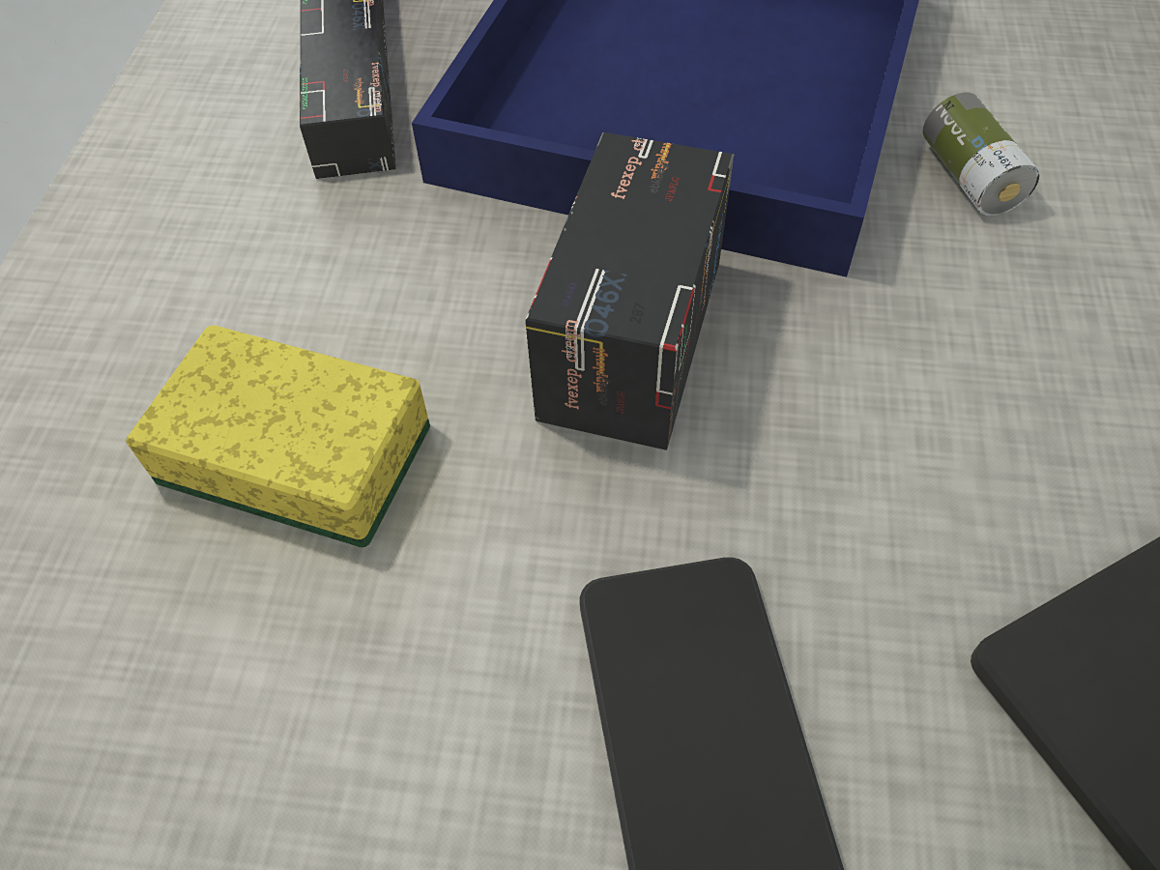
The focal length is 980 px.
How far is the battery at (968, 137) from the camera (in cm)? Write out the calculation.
Physical size ~ 6.9 cm
Endpoints: (941, 101), (1019, 204)
Size in pixels = sqrt((1019 - 941)**2 + (204 - 101)**2) = 129 px
Distance from the camera = focal length * physical size / size in pixels = 980 * 6.9 / 129 = 52.4 cm
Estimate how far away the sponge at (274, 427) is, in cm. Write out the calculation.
Physical size ~ 11.0 cm
Endpoints: (158, 392), (408, 469)
Size in pixels = sqrt((408 - 158)**2 + (469 - 392)**2) = 262 px
Distance from the camera = focal length * physical size / size in pixels = 980 * 11.0 / 262 = 41.1 cm
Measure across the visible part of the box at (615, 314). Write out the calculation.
Physical size ~ 13.6 cm
Endpoints: (583, 431), (664, 142)
Size in pixels = sqrt((664 - 583)**2 + (431 - 142)**2) = 300 px
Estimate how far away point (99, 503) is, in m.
0.428
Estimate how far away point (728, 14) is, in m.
0.618
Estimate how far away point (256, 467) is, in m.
0.396
